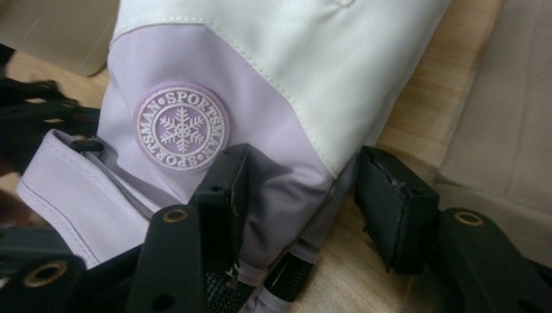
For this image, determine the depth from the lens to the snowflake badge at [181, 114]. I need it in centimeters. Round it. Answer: 9
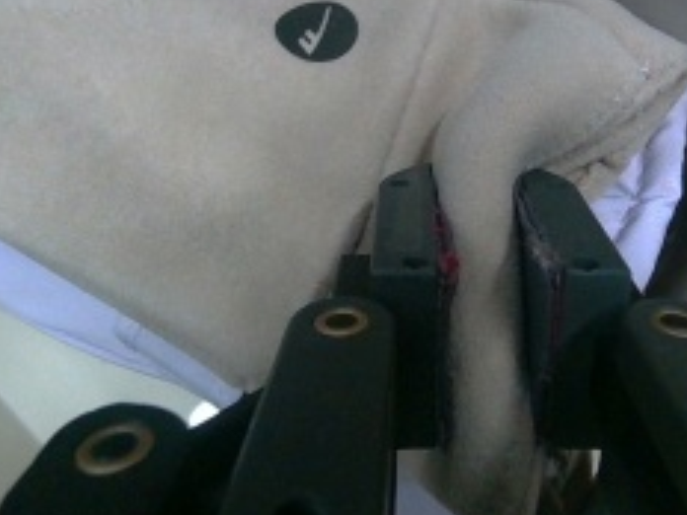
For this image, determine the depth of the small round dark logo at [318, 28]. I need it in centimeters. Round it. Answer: 13
